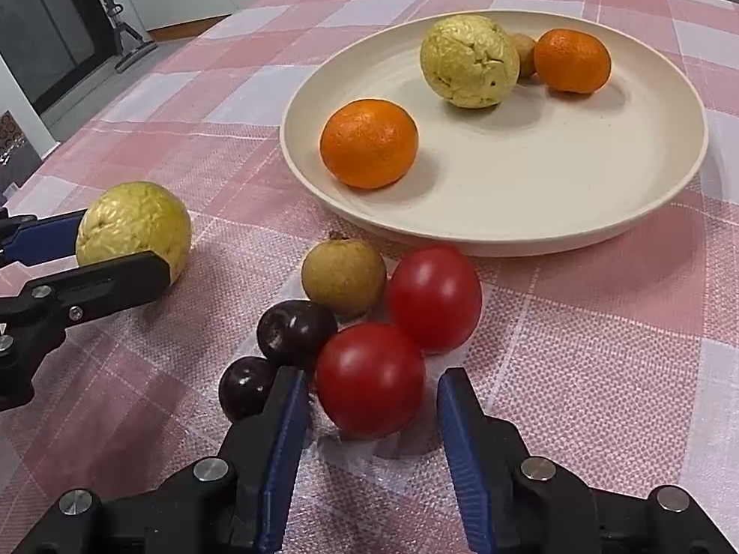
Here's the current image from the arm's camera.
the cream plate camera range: 18.0 cm.
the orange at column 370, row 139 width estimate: 4.0 cm.
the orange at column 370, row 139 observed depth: 17.4 cm.
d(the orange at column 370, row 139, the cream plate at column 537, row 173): 7.1 cm.
